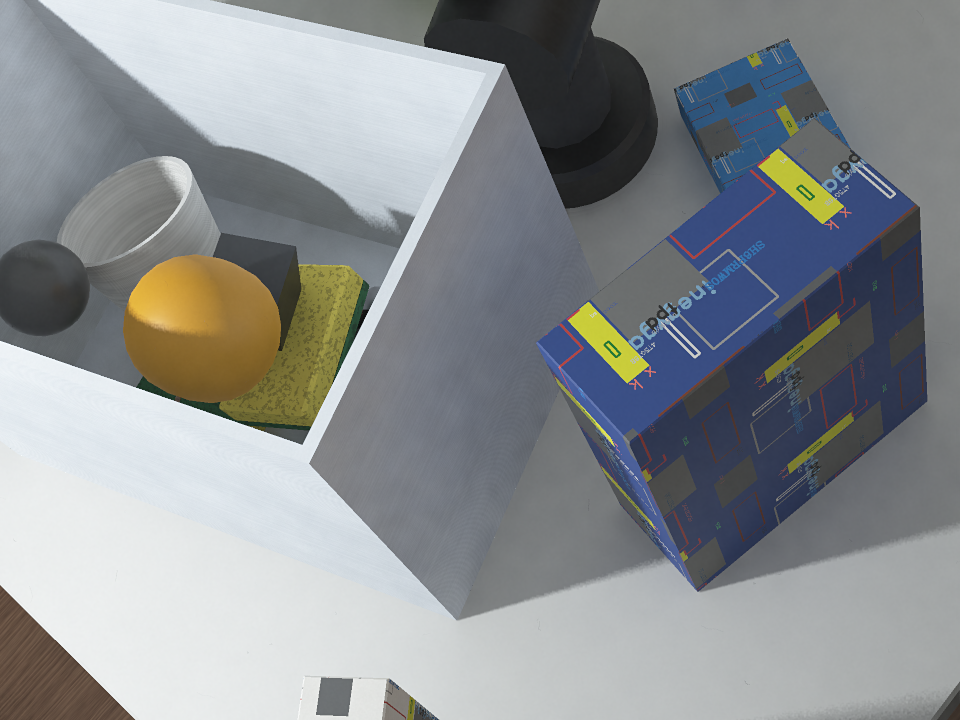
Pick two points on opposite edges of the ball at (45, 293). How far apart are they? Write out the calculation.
Actual size: about 4.9 cm
Opposite edges: (45, 240), (45, 335)
Size in pixels = 335 - 240 = 95 px
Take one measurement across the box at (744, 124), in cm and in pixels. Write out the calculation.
Actual size: about 7.3 cm
Opposite edges: (697, 146), (818, 92)
Size in pixels = sqrt((818 - 697)^2 + (146 - 92)^2) = 133 px
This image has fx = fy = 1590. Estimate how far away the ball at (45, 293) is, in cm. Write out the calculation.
Distance from the camera = focal length * actual size / size in pixels = 1590 * 4.9 / 95 = 82.0 cm
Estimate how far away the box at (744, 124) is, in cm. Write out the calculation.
Distance from the camera = focal length * actual size / size in pixels = 1590 * 7.3 / 133 = 87.3 cm
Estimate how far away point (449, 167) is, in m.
0.69
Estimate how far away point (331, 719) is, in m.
0.63
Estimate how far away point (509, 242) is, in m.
0.76
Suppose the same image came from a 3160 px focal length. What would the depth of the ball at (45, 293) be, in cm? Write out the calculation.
Distance from the camera = focal length * actual size / size in pixels = 3160 * 4.9 / 95 = 163.0 cm
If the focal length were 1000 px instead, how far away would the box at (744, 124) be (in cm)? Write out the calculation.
Distance from the camera = focal length * actual size / size in pixels = 1000 * 7.3 / 133 = 54.9 cm
